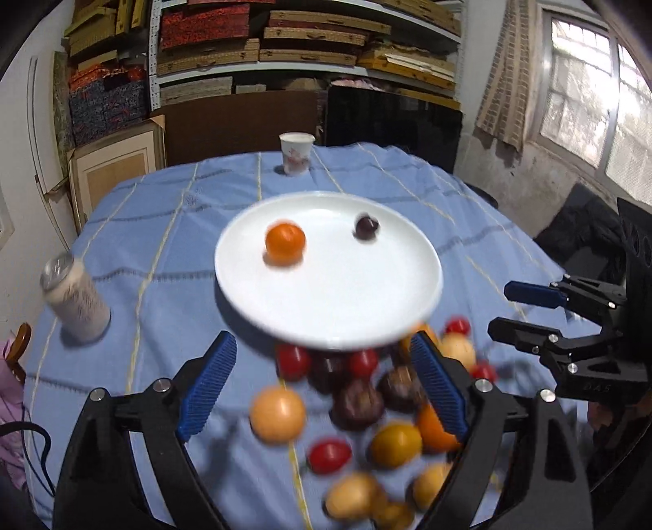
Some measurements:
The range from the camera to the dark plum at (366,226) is 33 cm.
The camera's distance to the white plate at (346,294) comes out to 27 cm.
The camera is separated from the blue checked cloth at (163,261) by 29 cm.
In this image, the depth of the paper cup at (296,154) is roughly 47 cm.
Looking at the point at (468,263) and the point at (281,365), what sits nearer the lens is the point at (281,365).
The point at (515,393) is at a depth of 18 cm.
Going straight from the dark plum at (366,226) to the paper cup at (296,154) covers 26 cm.
